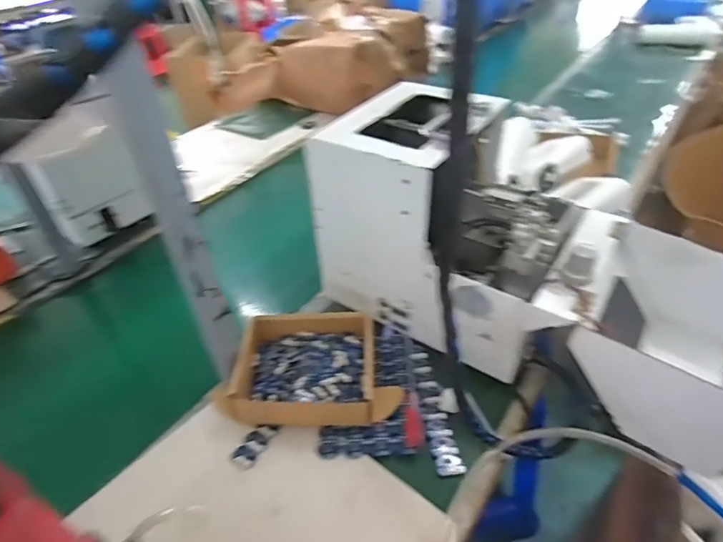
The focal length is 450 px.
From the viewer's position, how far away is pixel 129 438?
1.144m

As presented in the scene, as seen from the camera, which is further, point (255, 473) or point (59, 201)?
point (59, 201)

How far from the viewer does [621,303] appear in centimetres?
57.1

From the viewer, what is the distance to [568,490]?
45.37 inches

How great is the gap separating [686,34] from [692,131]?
1.197 feet

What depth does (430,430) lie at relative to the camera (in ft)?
1.721

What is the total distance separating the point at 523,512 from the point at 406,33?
1.262 metres

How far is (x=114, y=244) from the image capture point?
883 millimetres

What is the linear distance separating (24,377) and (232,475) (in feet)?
2.607

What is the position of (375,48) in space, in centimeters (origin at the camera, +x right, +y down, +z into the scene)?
(3.6, -57.8, 118.1)

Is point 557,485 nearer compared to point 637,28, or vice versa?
point 557,485

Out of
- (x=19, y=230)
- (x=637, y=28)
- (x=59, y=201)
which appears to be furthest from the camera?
(x=637, y=28)

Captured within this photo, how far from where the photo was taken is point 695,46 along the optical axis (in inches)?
61.27

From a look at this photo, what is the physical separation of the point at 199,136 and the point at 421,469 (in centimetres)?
107.0

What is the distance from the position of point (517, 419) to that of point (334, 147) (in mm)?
389

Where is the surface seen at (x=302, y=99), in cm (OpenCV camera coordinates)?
(-17.3, -50.1, 132.0)

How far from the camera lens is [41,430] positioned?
981mm

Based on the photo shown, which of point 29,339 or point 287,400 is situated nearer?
point 287,400

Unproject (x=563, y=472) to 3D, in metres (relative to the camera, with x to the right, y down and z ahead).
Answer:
(0.507, 0.508, 1.164)

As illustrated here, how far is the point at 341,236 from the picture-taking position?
1.972 ft

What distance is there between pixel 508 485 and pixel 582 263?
82.7 centimetres

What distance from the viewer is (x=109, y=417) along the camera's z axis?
1126 millimetres

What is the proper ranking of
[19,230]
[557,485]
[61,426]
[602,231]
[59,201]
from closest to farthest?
1. [602,231]
2. [59,201]
3. [19,230]
4. [61,426]
5. [557,485]
